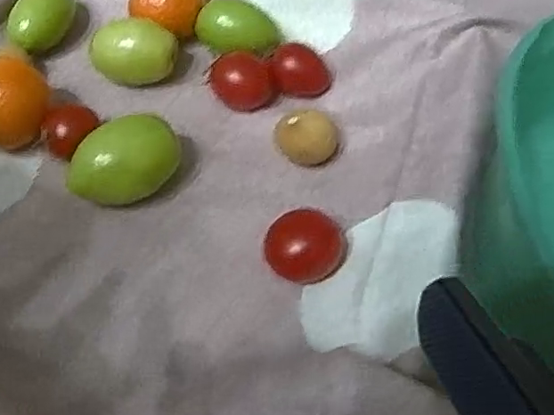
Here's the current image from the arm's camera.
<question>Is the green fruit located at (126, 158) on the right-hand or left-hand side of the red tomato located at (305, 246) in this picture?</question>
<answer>Left</answer>
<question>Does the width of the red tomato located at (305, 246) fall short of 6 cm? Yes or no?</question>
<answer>Yes</answer>
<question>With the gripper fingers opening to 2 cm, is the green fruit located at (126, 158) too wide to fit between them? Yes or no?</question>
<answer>Yes</answer>
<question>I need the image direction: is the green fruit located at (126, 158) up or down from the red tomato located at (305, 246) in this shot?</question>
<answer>Up</answer>
